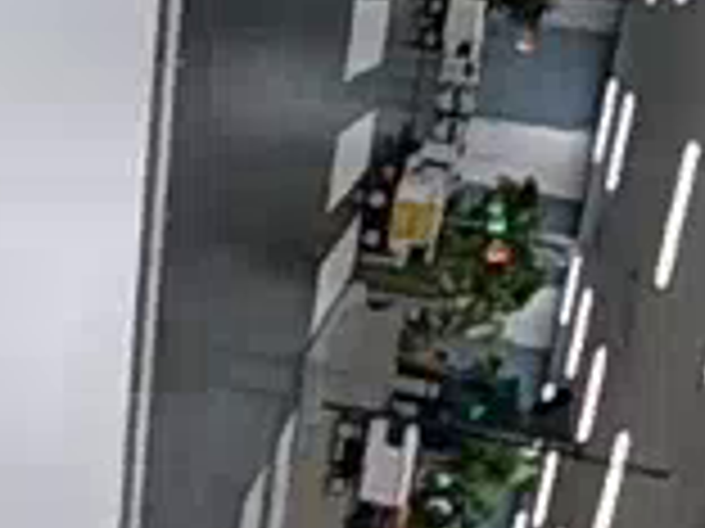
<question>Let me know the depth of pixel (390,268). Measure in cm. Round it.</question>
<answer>The distance from the camera to pixel (390,268) is 939 cm.</answer>
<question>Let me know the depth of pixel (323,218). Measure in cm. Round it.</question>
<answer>The distance from the camera to pixel (323,218) is 669 cm.</answer>
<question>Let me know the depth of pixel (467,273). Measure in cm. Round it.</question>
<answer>The distance from the camera to pixel (467,273) is 955 cm.</answer>
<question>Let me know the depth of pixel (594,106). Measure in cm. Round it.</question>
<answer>The distance from the camera to pixel (594,106) is 1010 cm.</answer>
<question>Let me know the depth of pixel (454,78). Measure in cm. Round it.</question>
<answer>The distance from the camera to pixel (454,78) is 1019 cm.</answer>
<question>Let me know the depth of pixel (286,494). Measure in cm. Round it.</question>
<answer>The distance from the camera to pixel (286,494) is 696 cm.</answer>
